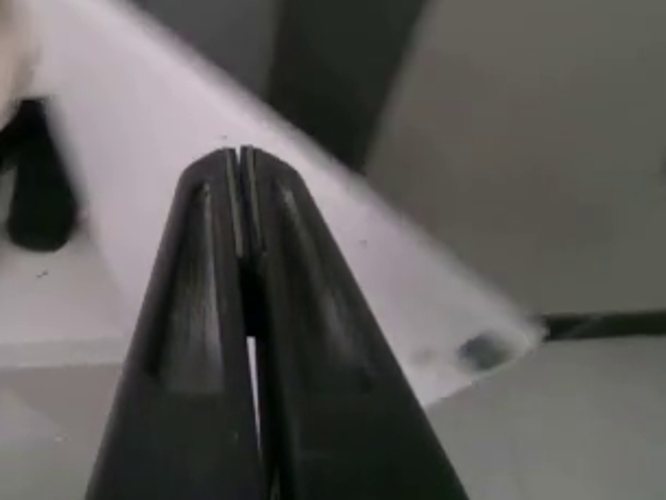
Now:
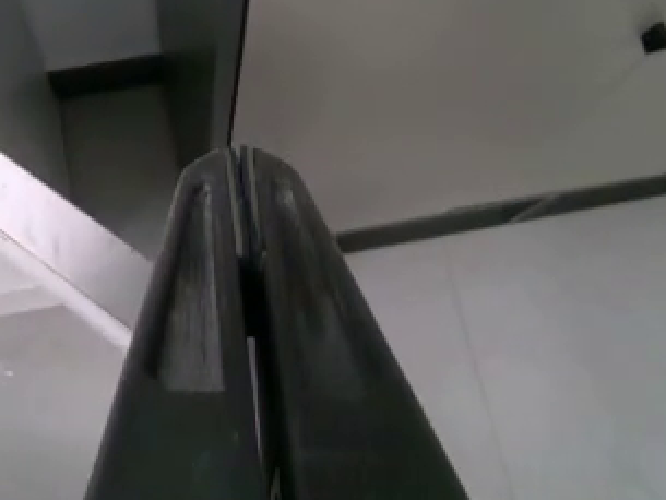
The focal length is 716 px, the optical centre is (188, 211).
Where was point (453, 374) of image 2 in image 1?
[498, 476]
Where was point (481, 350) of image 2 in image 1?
[526, 457]
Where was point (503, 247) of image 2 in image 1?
[552, 364]
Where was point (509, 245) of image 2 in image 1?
[558, 363]
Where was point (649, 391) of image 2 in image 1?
out of view
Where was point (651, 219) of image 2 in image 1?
out of view
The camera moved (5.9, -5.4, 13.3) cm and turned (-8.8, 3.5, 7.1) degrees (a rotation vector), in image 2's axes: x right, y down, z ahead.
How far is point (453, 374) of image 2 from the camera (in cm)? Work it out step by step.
In image 1: (498, 476)
Lens distortion: small
Without the rotation = (498, 476) rotated by (8.8, -3.5, -7.1) degrees = (458, 318)
Parallax in y = 318 - 374 = -56 px
Pixels from centre = 318 - 211 = 107 px
Depth = (focal length · move down - pixels from centre · move ahead) / parallax = (716 · (-5.4) - 107 · 13.3) / (-56) = (-3866.4 - 1423.1) / (-56) = -5289.5 / (-56) = 94.5 cm
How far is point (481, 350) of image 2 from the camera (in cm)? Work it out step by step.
In image 1: (526, 457)
Lens distortion: small
Without the rotation = (526, 457) rotated by (8.8, -3.5, -7.1) degrees = (483, 297)
Parallax in y = 297 - 350 = -53 px
Pixels from centre = 297 - 211 = 86 px
Depth = (focal length · move down - pixels from centre · move ahead) / parallax = (716 · (-5.4) - 86 · 13.3) / (-53) = (-3866.4 - 1143.8) / (-53) = -5010.2 / (-53) = 94.5 cm
